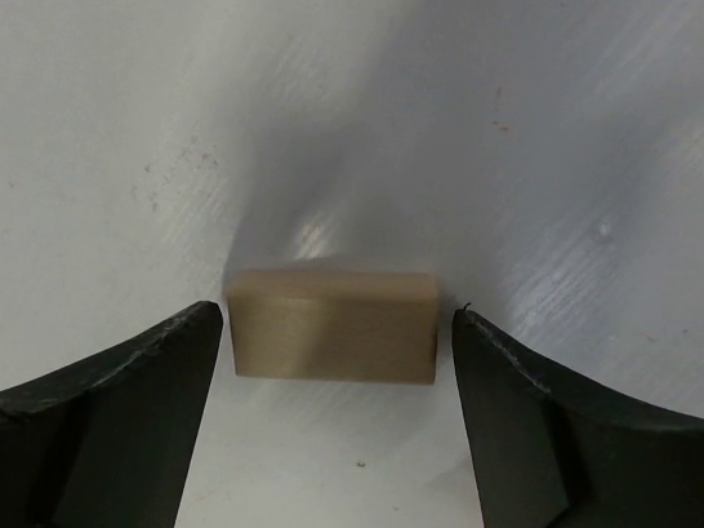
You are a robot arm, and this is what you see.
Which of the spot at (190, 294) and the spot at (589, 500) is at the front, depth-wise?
spot at (589, 500)
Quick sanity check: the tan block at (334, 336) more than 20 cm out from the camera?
No
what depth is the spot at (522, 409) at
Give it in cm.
8.8
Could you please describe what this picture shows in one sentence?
A tan rectangular block sits on a scuffed, light grey surface between the two dark fingers of a gripper.
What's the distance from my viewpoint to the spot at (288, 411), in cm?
17.0
